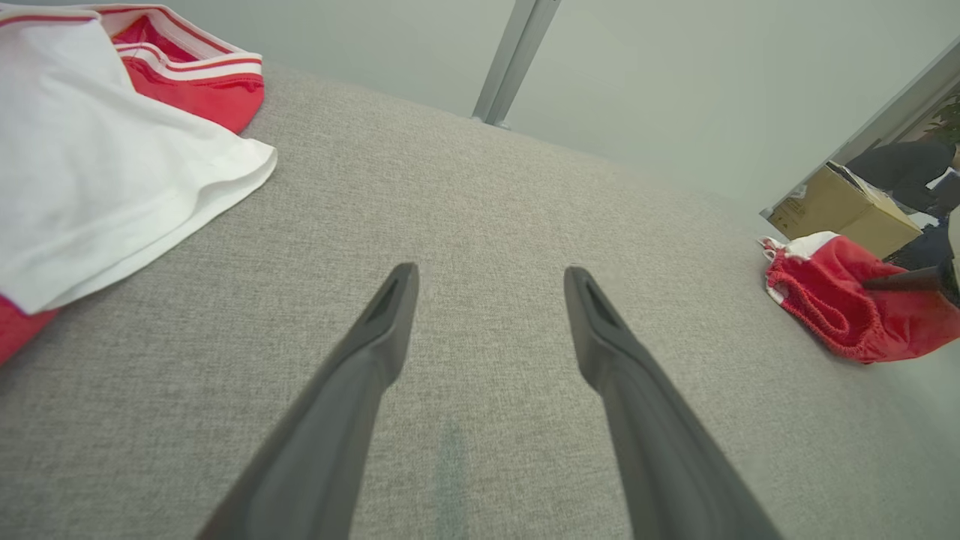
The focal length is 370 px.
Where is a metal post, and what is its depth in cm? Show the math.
Pixel: (514, 61)
Opposite edges: (497, 49), (530, 65)
Apparent size = √((530 - 497)² + (65 - 49)²) = 37 px
Actual size ≈ 6.4 cm
Depth = focal length × actual size / apparent size = 370 × 6.4 / 37 = 64.0 cm
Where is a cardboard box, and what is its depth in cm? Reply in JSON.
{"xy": [840, 205], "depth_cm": 87.8}
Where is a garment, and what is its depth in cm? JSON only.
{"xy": [847, 307], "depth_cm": 31.4}
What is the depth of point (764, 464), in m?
0.200
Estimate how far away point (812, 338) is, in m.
0.318
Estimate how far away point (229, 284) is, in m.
0.150
